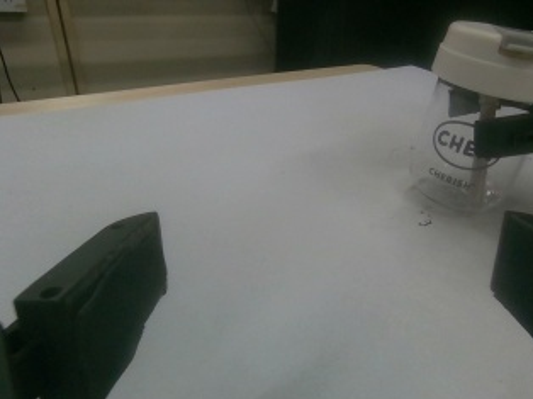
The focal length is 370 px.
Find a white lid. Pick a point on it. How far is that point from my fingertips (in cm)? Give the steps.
Where the fingertips would meet: pixel (323, 228), depth ≈ 11.4 cm
White lid: pixel (518, 65), depth ≈ 20.0 cm
Forward = object depth - fingertip depth = 20.0 - 11.4 = 8.6 cm
Right of the fingertips ≈ 11.4 cm
Down from the fingertips ≈ -8.3 cm
Distance = √(forward² + right² + down²) = √(8.6² + 11.4² + (-8.3)²) = 16.5 cm
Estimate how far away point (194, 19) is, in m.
1.50
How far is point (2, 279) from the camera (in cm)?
18.4
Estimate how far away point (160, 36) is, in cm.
144.8
